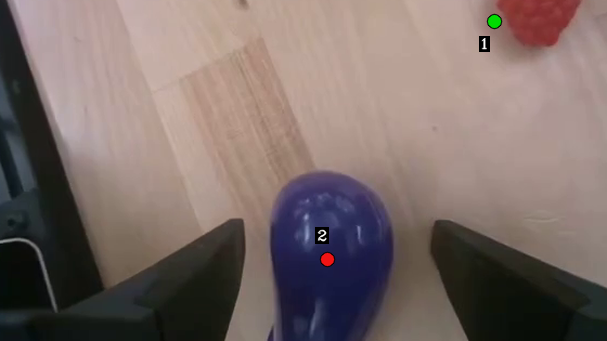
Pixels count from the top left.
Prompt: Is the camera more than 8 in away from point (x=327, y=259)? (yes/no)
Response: No.

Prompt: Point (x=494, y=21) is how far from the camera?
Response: ~4.2 in.

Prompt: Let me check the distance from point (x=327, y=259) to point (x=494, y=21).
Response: ~3.5 in.

